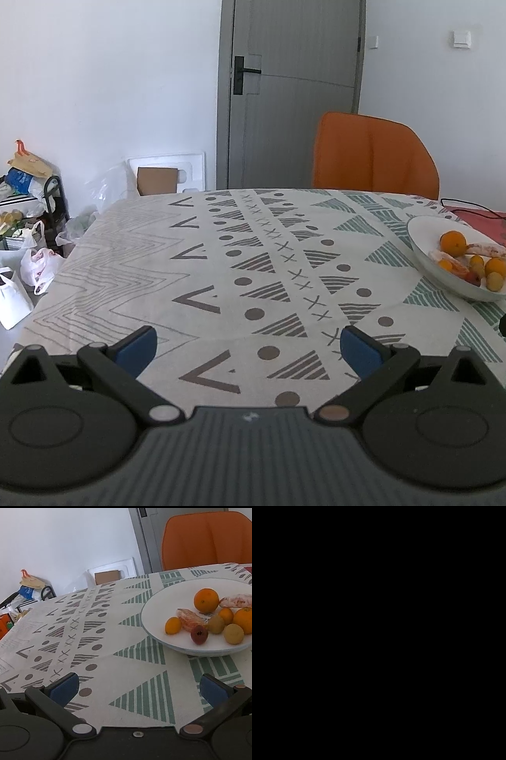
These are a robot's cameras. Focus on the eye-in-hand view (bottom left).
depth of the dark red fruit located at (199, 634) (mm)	242
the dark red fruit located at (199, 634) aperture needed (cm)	2.5
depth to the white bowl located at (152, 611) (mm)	301
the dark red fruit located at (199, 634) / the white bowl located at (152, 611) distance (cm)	9.0
